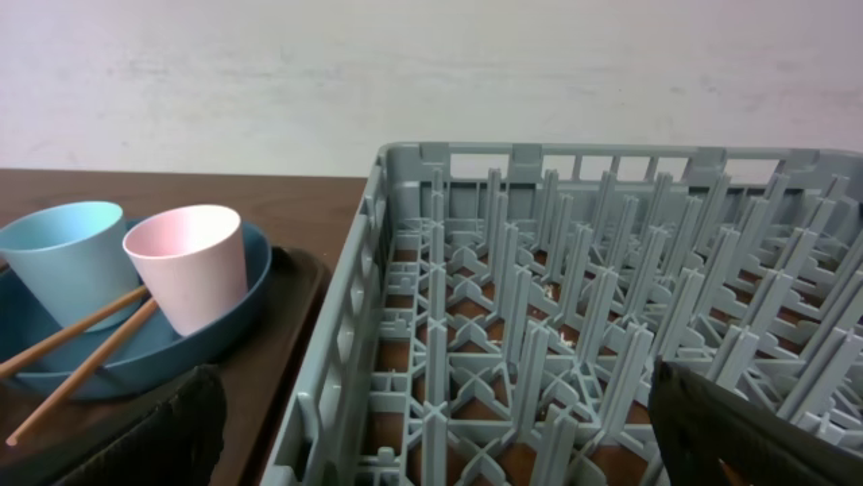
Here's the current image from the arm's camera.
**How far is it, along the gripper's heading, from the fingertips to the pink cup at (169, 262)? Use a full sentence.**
Moving straight along its axis, the tool tip reaches the level of the pink cup at (169, 262) after 17.7 cm.

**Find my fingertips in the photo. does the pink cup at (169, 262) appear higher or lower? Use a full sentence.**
In the photo, the pink cup at (169, 262) appears higher than the fingertips.

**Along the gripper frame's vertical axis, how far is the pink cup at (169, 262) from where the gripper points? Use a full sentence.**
The up/down offset of the pink cup at (169, 262) from the tool axis, in the gripper's own frame, is 5.8 cm down.

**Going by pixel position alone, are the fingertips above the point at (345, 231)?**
No.

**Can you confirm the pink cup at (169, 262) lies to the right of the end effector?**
no

